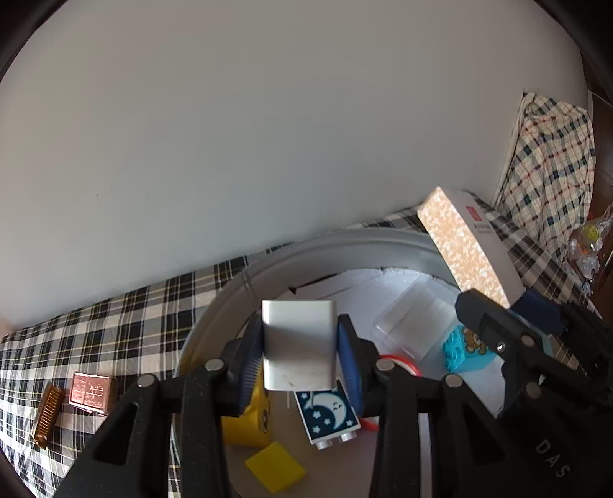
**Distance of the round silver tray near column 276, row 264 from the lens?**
I'd say 197 mm.

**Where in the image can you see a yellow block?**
column 249, row 421

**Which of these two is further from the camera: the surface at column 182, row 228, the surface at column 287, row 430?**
It's the surface at column 182, row 228.

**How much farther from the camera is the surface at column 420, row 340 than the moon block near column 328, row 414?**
57 mm farther.

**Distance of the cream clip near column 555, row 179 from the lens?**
I'd need a view that shows the cream clip, and this one doesn't.

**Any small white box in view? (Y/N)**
Y

